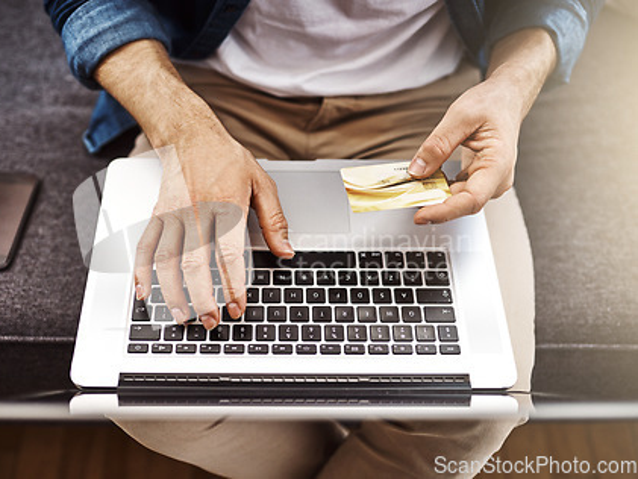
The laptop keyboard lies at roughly 25 inches from the camera.
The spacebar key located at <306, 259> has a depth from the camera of 26 inches.
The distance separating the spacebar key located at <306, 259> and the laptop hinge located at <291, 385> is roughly 4 inches.
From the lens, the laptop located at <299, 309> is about 25 inches away.
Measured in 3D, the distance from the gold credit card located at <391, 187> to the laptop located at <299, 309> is 5 inches.
